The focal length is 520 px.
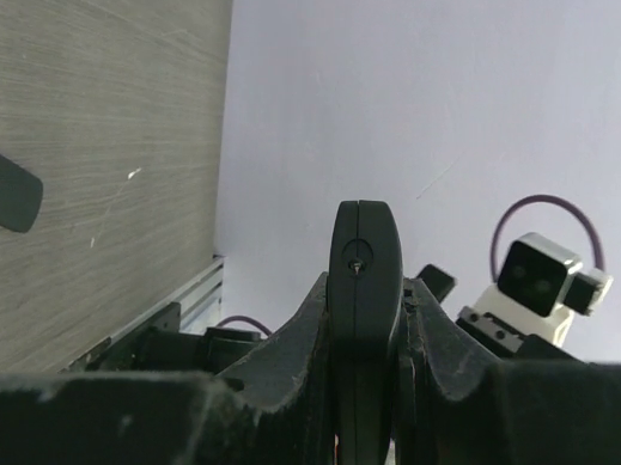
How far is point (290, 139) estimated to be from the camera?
82.0cm

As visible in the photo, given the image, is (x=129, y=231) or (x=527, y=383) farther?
(x=129, y=231)

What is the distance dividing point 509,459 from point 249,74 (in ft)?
2.701

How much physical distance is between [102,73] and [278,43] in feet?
1.330

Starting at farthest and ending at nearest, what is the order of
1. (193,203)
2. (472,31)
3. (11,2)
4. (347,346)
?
(472,31) → (193,203) → (11,2) → (347,346)

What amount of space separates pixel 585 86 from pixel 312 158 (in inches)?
17.52

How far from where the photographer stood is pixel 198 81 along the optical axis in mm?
663

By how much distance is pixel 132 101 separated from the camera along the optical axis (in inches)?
19.71

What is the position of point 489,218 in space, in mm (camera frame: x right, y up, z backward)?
(292, 23, -808)

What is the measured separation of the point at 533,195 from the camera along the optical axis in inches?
31.25

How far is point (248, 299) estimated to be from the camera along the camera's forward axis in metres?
0.878

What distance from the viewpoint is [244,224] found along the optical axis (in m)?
0.854

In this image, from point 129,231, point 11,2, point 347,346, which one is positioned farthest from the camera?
point 129,231

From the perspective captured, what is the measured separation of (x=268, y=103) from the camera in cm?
81.3

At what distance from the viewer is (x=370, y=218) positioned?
0.338 feet

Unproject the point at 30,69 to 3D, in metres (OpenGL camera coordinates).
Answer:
(-0.179, 0.106, -0.357)

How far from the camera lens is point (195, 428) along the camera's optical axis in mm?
35

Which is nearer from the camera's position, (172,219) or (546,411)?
(546,411)

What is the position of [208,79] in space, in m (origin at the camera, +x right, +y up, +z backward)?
(-0.132, 0.203, -0.703)

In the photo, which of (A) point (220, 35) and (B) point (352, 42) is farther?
(B) point (352, 42)

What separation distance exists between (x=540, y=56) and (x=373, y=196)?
0.340m

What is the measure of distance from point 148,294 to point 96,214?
15.7 cm

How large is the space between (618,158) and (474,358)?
2.758ft
